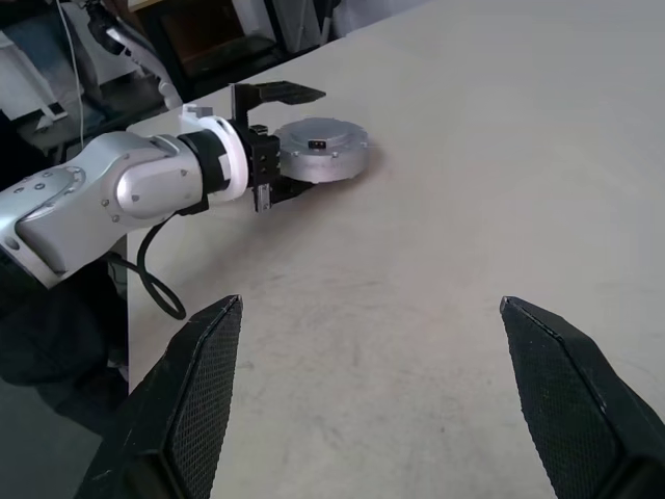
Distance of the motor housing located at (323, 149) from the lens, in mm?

Approximately 359 mm.

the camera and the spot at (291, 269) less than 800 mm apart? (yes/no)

Yes.

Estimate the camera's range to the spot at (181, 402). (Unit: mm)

Approximately 67 mm.

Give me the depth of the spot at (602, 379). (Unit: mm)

Approximately 70 mm.

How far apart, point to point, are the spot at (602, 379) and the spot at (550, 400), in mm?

Approximately 13 mm.

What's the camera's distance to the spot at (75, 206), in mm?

Approximately 241 mm.

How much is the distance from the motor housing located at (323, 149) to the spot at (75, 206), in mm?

Approximately 197 mm.

